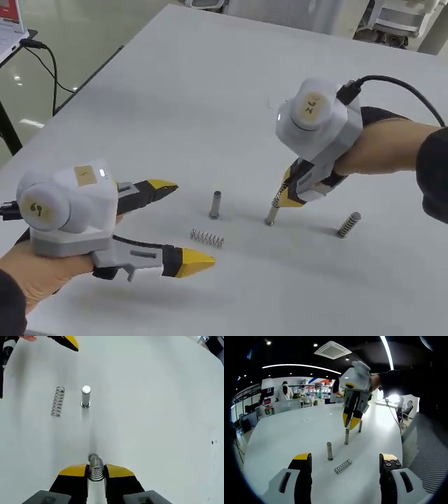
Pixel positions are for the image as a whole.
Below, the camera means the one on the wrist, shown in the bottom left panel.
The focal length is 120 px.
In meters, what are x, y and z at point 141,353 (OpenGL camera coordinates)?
(0.087, 0.179, -0.275)

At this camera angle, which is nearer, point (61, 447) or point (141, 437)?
point (61, 447)

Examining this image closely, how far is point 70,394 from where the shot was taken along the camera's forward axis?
0.648ft

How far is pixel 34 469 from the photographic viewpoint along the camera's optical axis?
0.483 ft

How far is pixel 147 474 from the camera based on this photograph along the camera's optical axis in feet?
0.634

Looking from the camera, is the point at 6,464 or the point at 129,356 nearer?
the point at 6,464

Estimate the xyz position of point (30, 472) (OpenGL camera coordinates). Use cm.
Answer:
(-13.1, -9.0, -14.4)

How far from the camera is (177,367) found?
30.5cm

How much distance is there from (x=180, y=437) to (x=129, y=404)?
0.481 ft

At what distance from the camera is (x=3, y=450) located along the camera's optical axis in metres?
0.137

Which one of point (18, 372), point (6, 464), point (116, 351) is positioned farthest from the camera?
point (116, 351)

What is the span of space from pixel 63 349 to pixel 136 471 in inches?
11.95

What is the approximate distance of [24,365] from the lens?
18.9cm

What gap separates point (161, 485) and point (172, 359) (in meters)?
0.356

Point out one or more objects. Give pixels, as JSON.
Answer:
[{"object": "spring", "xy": [96, 468]}]

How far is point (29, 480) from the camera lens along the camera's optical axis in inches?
5.47

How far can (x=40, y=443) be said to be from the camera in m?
0.162

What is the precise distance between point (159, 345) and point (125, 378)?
22.3 cm
